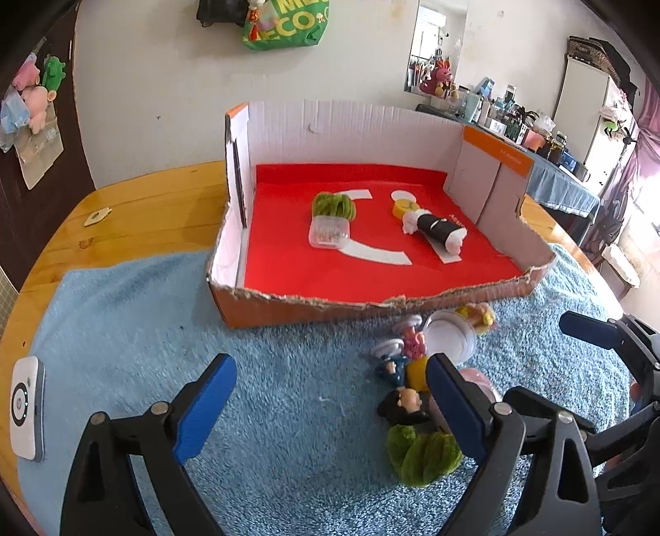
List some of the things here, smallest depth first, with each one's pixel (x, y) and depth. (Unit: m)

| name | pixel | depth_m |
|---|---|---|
| green plush toy | [418, 459] | 0.094 |
| small figurine | [401, 405] | 0.117 |
| small figurine | [392, 368] | 0.131 |
| yellow round toy | [415, 370] | 0.135 |
| small figurine | [415, 348] | 0.146 |
| small figurine | [481, 316] | 0.159 |
| black and white toy | [451, 235] | 0.207 |
| clear plastic container | [326, 232] | 0.207 |
| cardboard box | [487, 179] | 0.238 |

